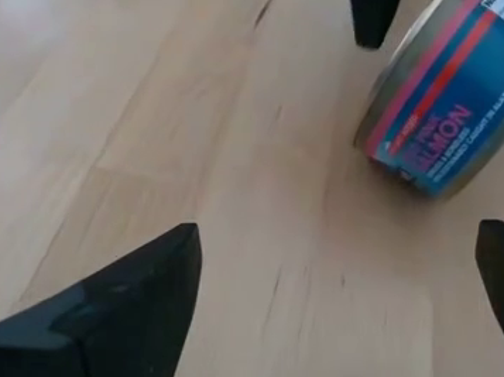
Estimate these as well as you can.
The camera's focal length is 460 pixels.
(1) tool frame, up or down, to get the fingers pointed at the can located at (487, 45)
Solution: Move the gripper up.
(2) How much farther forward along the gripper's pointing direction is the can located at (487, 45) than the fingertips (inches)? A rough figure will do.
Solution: About 2 inches, forward only.
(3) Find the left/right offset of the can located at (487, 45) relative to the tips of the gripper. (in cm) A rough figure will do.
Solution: Approximately 5 centimeters to the right.
